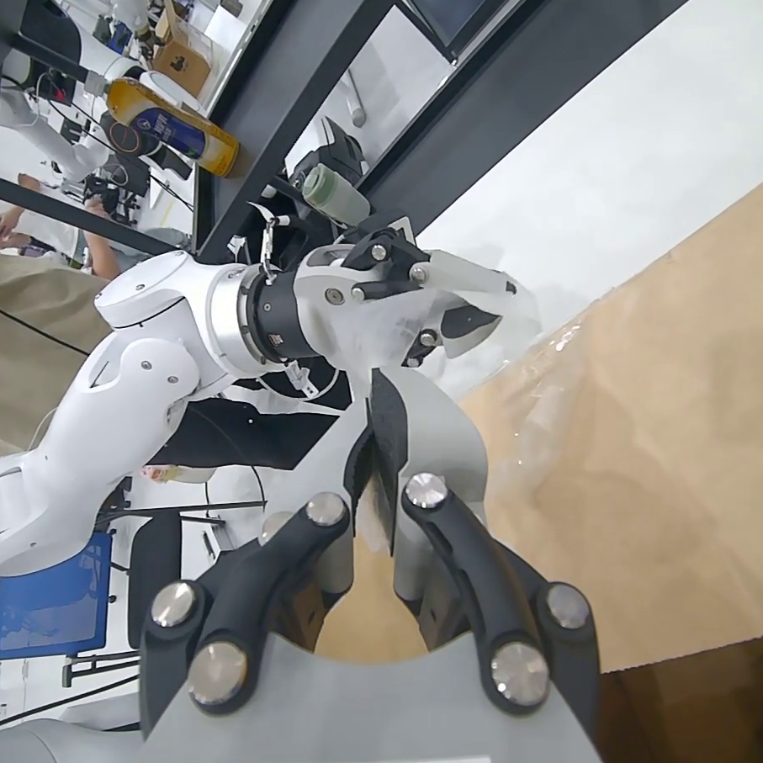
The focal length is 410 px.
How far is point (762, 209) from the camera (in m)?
0.124
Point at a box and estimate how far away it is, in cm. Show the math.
Pixel: (185, 55)
Edges: (158, 38), (211, 46)
Size in the image = √((211 − 158)² + (46 − 38)²) = 54 px
Real size ≈ 16.4 cm
Depth = focal length × real size ÷ size in the image = 410 × 16.4 ÷ 54 = 124.5 cm
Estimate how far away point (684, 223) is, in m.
0.280
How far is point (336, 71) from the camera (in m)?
0.432
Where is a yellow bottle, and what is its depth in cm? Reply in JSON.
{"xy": [136, 108], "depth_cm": 52.8}
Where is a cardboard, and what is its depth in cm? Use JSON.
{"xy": [739, 478], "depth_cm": 12.1}
